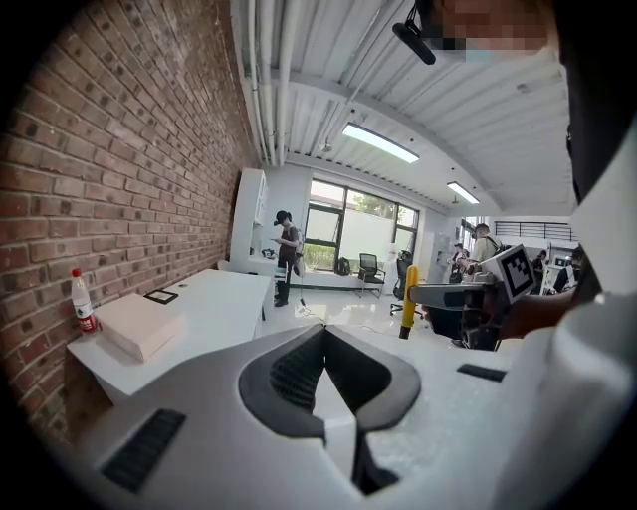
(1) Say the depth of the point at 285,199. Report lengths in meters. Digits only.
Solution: 3.144
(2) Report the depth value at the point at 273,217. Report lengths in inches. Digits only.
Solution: 122.1
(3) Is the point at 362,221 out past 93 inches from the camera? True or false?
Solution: True.
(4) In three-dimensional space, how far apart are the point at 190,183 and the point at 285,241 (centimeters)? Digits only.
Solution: 158.5
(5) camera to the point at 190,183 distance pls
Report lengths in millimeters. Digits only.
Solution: 797
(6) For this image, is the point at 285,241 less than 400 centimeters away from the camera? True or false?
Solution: True.
